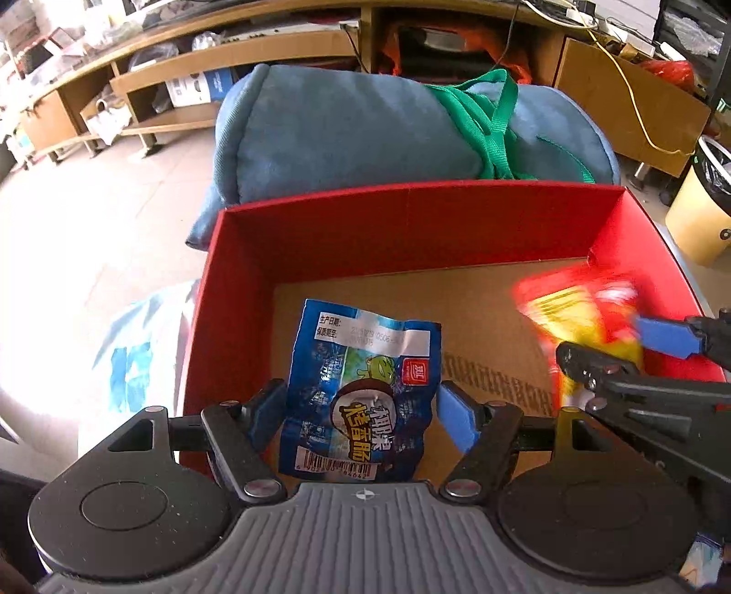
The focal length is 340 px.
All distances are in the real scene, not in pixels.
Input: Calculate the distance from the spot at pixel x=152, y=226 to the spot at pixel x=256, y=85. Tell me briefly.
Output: Just about 0.638 m.
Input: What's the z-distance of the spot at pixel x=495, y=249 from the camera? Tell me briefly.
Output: About 0.232 m from the camera.
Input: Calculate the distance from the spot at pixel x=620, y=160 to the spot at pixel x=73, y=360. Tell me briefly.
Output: The distance is about 1.520 m.
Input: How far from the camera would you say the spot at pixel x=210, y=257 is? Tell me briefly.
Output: It's about 0.170 m away.
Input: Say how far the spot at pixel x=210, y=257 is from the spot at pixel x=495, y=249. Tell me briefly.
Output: It comes to 0.190 m.
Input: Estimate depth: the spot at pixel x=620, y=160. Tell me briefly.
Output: It's roughly 0.750 m from the lens.
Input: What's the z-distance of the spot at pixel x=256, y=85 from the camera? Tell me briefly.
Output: Close to 0.201 m.
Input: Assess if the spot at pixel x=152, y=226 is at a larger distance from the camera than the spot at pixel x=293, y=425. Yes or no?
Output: yes
